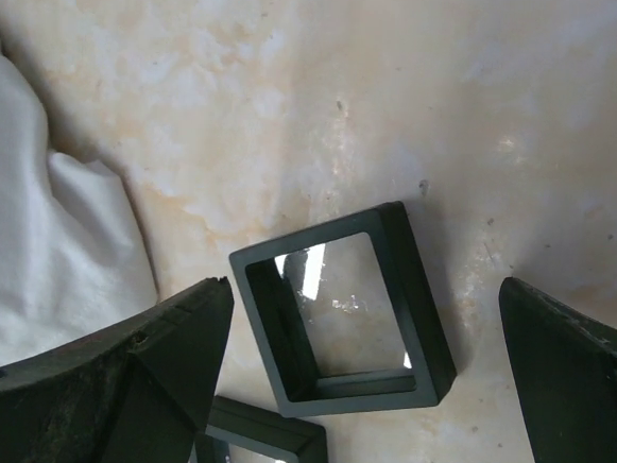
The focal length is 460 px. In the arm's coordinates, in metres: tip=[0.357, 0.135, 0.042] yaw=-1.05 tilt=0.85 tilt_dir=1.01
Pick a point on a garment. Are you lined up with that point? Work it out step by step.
Garment: pixel (37, 272)
Spot straight below the gripper: (372, 282)
Gap right in the picture ≈ -0.169 m
Gap up in the picture ≈ -0.014 m, ignoring height (the point only appears above the landing spot because of the viewpoint)
Picture right, in the arm's axes = (cos(yaw), sin(yaw)) = (cos(-1.05), sin(-1.05)) = (0.498, -0.867)
Picture up, in the arm's axes = (-sin(yaw), cos(yaw)) = (0.867, 0.498)
Move = gap right · picture right + gap up · picture up = -0.169 · (0.498, -0.867) + (-0.014) · (0.867, 0.498) = (-0.096, 0.140) m
Target = tip + move = (0.357, 0.135) + (-0.096, 0.140) = (0.261, 0.275) m
Length of the move = √((-0.096)² + 0.140²) = 0.170 m
Lined up (within 0.02 m)? 0.170 ≥ 0.02, so no
